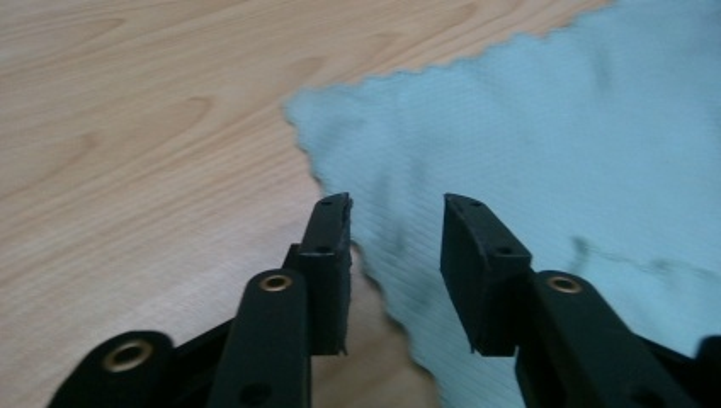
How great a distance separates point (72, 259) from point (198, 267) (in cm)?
3.9

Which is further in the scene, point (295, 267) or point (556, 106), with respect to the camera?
point (556, 106)

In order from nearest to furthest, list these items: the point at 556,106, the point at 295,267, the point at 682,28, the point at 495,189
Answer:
the point at 295,267 < the point at 495,189 < the point at 556,106 < the point at 682,28

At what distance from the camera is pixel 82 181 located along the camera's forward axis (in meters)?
0.125

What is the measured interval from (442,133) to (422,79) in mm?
30

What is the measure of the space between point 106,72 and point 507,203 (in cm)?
16.6

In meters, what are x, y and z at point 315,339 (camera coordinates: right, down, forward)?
(-0.009, 0.027, 0.074)

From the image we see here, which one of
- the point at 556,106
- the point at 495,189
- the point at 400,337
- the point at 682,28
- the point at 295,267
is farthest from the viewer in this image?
the point at 682,28

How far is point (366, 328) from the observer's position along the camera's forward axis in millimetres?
107

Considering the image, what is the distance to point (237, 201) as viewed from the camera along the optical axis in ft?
0.409

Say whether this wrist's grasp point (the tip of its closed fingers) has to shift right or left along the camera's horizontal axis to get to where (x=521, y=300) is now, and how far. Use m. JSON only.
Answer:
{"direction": "right", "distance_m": 0.022}

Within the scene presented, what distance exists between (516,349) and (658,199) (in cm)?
10.2

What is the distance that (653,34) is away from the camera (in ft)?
0.587

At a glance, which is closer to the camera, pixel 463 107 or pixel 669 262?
pixel 669 262

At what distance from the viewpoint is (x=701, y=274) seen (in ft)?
0.394

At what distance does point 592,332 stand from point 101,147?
0.155m

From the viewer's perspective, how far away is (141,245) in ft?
0.378

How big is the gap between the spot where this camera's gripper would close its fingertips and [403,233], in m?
0.010

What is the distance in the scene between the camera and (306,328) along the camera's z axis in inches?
2.38

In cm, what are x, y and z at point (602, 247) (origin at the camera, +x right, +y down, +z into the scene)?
(8.1, 1.4, 12.3)

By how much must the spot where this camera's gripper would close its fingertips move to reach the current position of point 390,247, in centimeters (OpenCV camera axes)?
(0.0, 0.6, 0.6)

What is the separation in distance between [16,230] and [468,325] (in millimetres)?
138

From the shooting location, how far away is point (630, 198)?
0.133 m

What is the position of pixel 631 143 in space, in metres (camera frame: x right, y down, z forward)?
(0.107, -0.024, 0.145)

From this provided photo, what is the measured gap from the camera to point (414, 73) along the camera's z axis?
158mm

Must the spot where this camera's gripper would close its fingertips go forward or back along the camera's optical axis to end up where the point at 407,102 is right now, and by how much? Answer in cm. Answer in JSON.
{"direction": "forward", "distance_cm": 3.6}

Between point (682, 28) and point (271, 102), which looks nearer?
point (271, 102)
